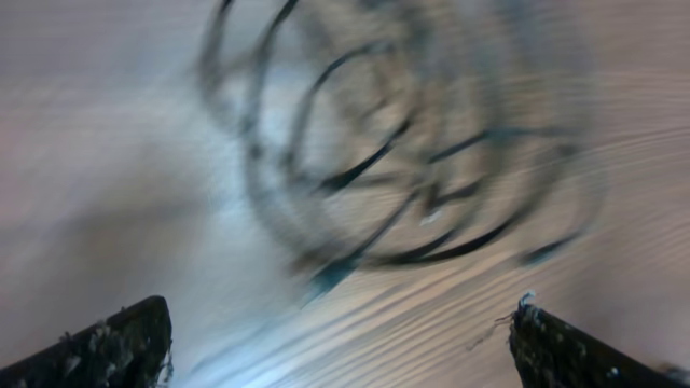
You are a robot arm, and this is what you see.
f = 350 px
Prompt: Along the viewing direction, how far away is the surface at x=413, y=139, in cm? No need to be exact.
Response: 28 cm

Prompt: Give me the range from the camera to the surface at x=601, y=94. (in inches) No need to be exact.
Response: 15 in

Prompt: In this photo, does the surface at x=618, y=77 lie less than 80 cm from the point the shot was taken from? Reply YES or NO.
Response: YES

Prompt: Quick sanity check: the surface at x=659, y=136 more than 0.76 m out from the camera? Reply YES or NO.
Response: NO

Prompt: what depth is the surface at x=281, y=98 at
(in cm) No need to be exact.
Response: 24 cm

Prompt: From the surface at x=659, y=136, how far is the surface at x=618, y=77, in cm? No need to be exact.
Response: 10 cm

